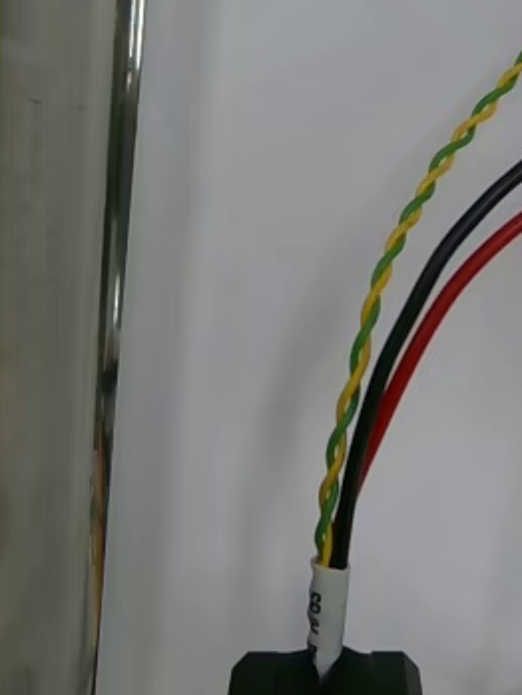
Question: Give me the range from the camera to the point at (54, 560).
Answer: 5.4 inches

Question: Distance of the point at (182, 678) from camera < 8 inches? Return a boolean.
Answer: True

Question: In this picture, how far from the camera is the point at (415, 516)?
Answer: 5.6 inches

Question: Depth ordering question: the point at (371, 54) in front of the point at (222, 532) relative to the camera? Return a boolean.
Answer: True

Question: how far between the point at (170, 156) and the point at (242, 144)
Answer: 0.5 inches

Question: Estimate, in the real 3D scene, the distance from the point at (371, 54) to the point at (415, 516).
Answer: 3.2 inches

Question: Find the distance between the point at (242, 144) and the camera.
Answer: 5.1 inches

